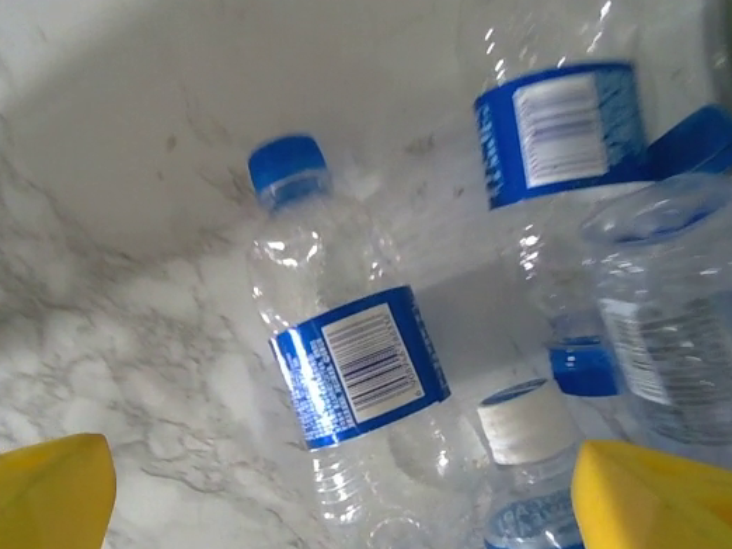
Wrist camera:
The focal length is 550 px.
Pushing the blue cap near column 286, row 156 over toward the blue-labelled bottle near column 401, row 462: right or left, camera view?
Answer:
Right
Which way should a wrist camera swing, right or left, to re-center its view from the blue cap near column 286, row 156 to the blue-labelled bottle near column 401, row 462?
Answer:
Right
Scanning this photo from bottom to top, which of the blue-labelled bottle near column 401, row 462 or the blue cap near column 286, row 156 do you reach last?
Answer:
The blue cap
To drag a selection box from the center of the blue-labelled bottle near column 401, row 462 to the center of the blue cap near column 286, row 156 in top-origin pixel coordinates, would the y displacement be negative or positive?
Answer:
Negative
